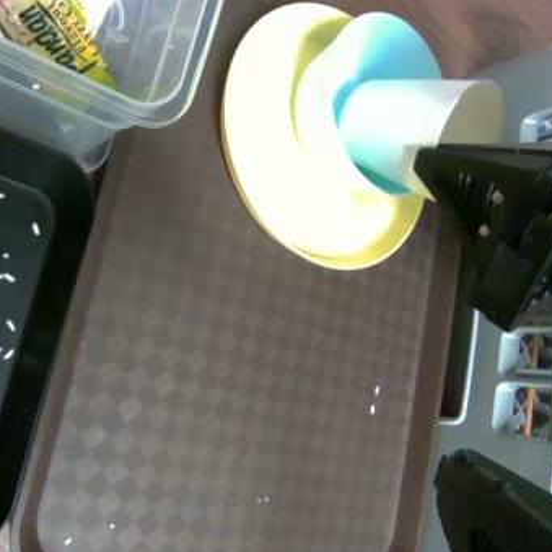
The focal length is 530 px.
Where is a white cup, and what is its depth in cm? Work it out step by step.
Position in the image: (404, 114)
Edges: (342, 138), (499, 138)
Size in pixels = 499 - 342 = 157 px
True size: about 9.4 cm
Depth = focal length * true size / size in pixels = 530 * 9.4 / 157 = 31.7 cm
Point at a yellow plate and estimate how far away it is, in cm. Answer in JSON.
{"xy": [331, 217], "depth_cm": 37.9}
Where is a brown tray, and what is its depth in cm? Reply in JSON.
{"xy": [227, 468], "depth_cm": 33.2}
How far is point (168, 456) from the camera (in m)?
0.312
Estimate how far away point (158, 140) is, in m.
0.320
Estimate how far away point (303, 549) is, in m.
0.358
